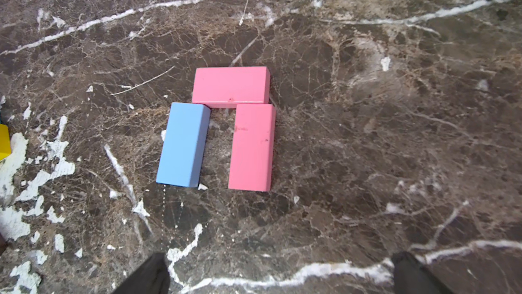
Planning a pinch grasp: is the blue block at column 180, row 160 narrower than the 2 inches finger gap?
yes

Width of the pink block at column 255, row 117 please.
1.2 inches

